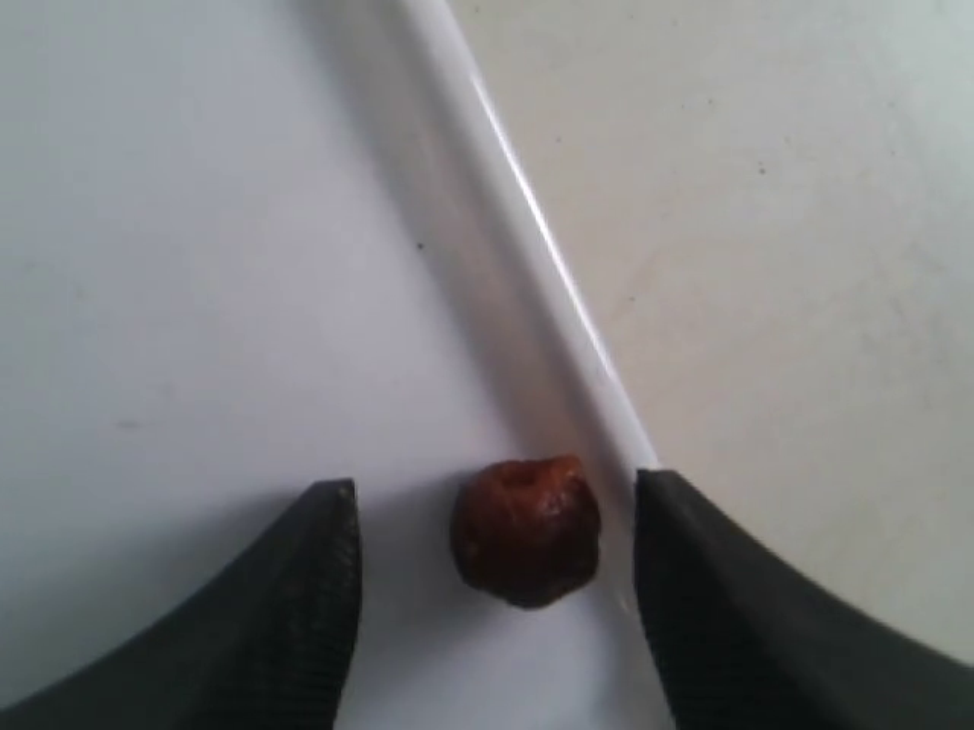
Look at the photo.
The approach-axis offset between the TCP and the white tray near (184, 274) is 0.7cm.
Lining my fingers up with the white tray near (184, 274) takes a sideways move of 4.6cm to the left.
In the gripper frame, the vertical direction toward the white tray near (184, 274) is up.
